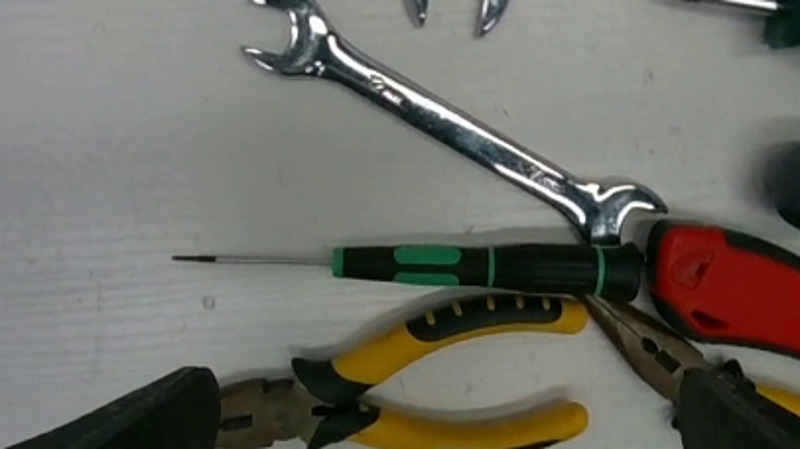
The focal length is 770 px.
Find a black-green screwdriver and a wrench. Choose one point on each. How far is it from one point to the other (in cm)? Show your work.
Black-green screwdriver: at (538, 268), depth ≈ 24.1 cm
Wrench: at (596, 207), depth ≈ 25.3 cm
Gap across the image ≈ 2.8 cm
Depth gap = 25.3 - 24.1 = 1.2 cm
Straight-line distance = √(gap across the image² + depth gap²) = √(2.8² + 1.2²) = 3.0 cm
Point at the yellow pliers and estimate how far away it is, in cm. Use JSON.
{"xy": [316, 406], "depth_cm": 25.1}
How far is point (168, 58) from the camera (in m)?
0.220
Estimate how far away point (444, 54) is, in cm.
23.4
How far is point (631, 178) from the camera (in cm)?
25.7
